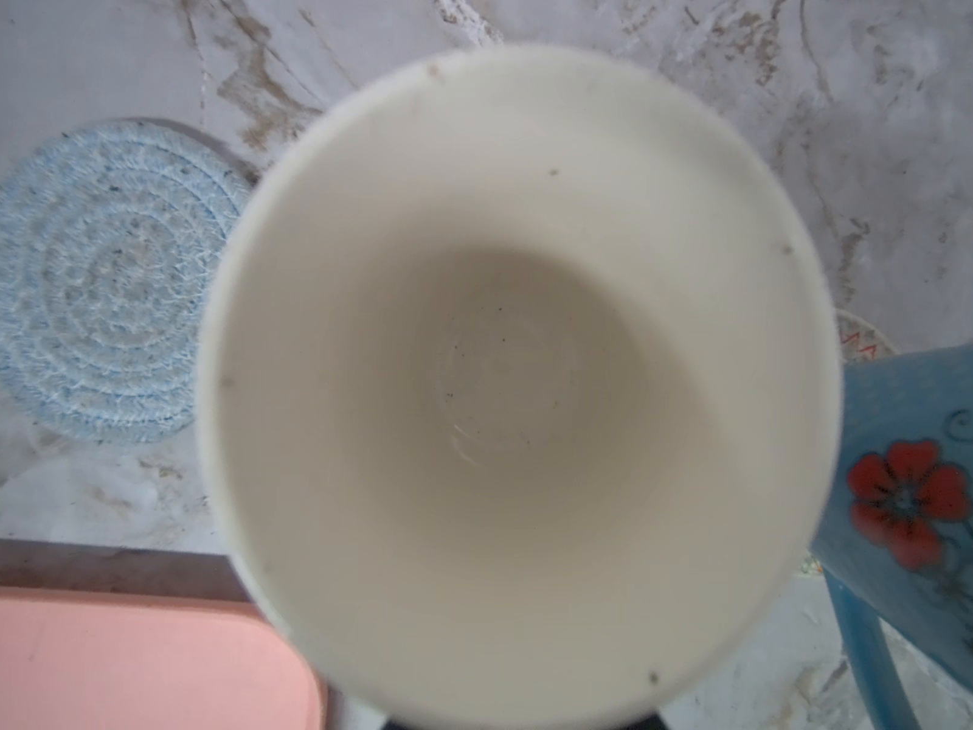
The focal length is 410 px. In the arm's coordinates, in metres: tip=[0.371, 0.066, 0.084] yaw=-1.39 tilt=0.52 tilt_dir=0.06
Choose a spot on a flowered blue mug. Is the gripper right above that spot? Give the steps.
Flowered blue mug: at (972, 506)
Going straight down, the gripper lands at: (508, 506)
Gap right in the image ~ 0.083 m
Gap up in the image ~ 0.025 m
Image right, in the arm's axes = (cos(yaw), sin(yaw)) = (cos(-1.39), sin(-1.39)) = (0.180, -0.984)
Image up, in the arm's axes = (-sin(yaw), cos(yaw)) = (0.984, 0.180)
Move = gap right * image right + gap up * image up = 0.083 * (0.180, -0.984) + 0.025 * (0.984, 0.180) = (0.040, -0.077) m
New position = tip + move = (0.371, 0.066) + (0.040, -0.077) = (0.411, -0.011) m
Distance to move = sqrt(0.040**2 + (-0.077)**2) = 0.087 m
Lined up (within 0.02 m)? 0.087 >= 0.02, so no
